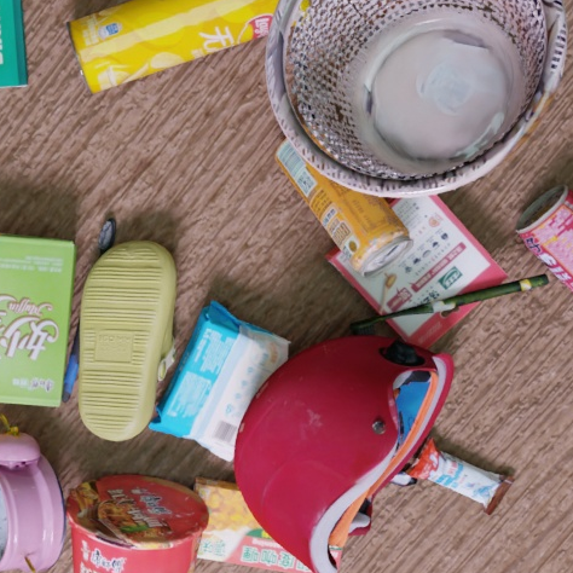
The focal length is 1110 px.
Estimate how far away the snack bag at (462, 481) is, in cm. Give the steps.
Edge pixels: (414, 456), (502, 499)
True size ≈ 9.6 cm
Size in the image = √((502 - 414)² + (499 - 456)²) = 98 px
Depth = focal length × true size / size in the image = 1110 × 9.6 / 98 = 108.7 cm
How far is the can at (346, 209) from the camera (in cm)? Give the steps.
Edge pixels: (285, 141), (375, 271)
True size ≈ 14.4 cm
Size in the image = √((375 - 285)² + (271 - 141)²) = 158 px
Depth = focal length × true size / size in the image = 1110 × 14.4 / 158 = 101.2 cm
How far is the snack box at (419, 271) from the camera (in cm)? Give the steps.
Edge pixels: (337, 249), (428, 346)
True size ≈ 12.6 cm
Size in the image = √((428 - 337)² + (346 - 249)²) = 133 px
Depth = focal length × true size / size in the image = 1110 × 12.6 / 133 = 105.2 cm
